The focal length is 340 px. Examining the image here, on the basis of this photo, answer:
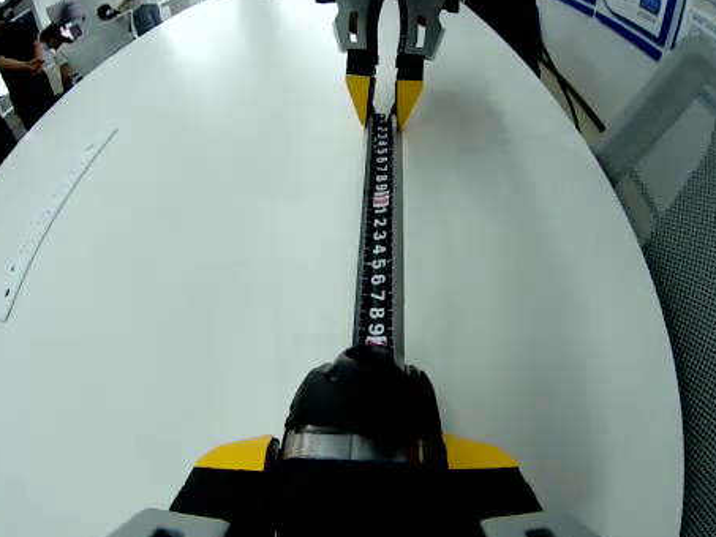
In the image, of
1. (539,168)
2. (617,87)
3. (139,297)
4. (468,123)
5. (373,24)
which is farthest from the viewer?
(617,87)

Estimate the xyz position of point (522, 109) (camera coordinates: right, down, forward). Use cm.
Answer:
(17.2, -17.2, 29.5)

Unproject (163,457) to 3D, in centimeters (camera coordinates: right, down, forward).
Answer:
(-10.6, 9.9, 13.6)

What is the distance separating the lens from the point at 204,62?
0.444 m

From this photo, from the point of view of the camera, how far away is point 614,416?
13.2 cm

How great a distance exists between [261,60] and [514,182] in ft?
1.288

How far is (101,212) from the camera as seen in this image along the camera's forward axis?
24.9 cm

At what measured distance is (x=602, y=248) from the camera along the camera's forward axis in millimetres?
193

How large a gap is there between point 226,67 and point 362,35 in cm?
30.3

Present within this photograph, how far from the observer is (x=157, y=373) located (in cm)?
16.3

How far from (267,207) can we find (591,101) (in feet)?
7.845

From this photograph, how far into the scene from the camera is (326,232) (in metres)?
0.210

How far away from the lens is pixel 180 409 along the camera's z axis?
0.151 meters

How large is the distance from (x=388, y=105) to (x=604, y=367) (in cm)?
28.6

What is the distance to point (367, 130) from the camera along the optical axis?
0.269 meters

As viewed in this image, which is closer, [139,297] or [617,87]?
[139,297]

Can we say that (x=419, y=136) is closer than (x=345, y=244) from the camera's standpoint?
No

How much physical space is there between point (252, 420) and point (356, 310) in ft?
0.261

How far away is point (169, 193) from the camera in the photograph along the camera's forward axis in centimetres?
24.8

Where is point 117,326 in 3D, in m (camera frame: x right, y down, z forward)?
(-0.164, 0.036, 0.181)

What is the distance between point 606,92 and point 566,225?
214.8cm

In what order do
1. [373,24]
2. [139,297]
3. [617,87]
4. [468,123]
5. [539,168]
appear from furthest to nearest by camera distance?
[617,87] → [468,123] → [539,168] → [373,24] → [139,297]
